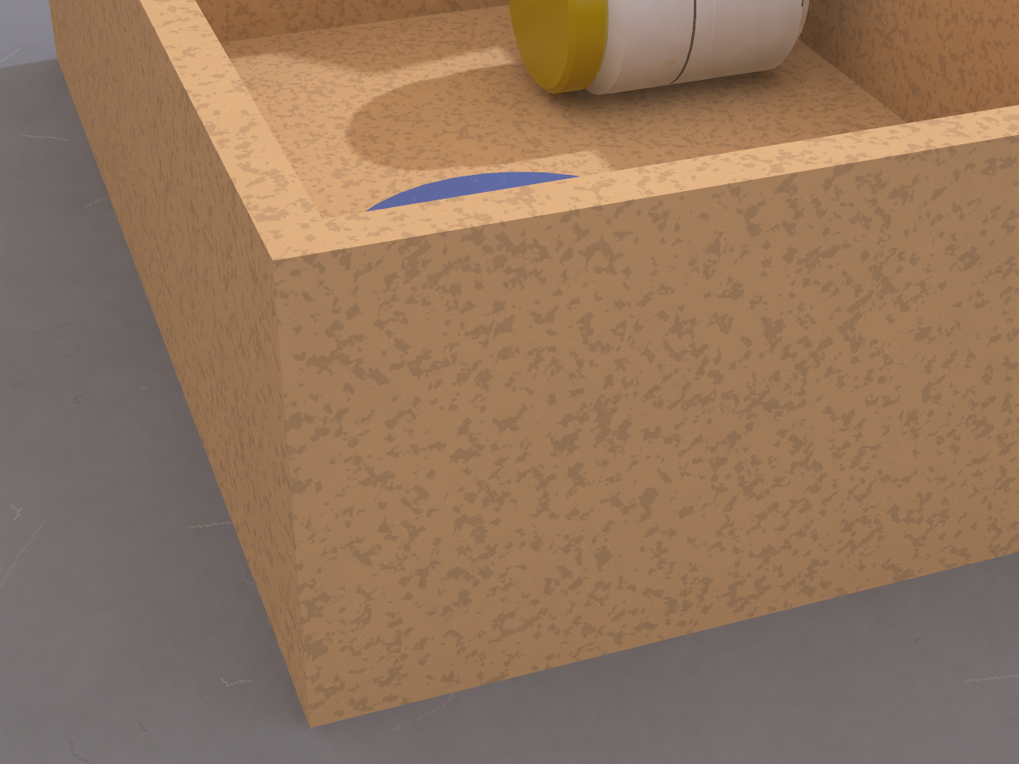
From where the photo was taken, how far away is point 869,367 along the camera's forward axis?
1.303 ft

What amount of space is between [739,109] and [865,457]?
0.918 feet

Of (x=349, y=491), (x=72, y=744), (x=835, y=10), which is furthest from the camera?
(x=835, y=10)

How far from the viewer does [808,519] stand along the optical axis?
0.416 m

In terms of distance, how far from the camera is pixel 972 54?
606 millimetres

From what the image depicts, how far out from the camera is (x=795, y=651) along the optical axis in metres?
0.418

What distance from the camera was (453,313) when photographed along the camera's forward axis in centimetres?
35.0

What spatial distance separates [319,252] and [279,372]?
2.8cm

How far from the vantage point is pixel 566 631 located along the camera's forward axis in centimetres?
40.8

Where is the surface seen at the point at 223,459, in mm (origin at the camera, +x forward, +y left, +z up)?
(451, 73, -20)

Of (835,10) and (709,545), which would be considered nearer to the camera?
(709,545)

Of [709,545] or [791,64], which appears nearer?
[709,545]

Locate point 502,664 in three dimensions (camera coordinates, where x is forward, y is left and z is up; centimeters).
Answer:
(40.6, 0.2, -6.5)

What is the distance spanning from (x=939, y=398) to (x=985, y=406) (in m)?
0.014

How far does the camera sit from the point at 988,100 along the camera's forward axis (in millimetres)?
603

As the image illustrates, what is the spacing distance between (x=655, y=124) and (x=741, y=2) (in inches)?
2.11

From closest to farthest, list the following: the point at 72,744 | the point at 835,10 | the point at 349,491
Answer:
the point at 349,491 < the point at 72,744 < the point at 835,10

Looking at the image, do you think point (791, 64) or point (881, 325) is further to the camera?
point (791, 64)

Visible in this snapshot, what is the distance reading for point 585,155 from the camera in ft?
2.070

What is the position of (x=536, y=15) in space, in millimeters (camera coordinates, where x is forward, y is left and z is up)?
(658, -10, 136)

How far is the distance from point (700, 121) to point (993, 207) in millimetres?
279

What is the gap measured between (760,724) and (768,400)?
0.240 feet

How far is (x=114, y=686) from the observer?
1.334 feet
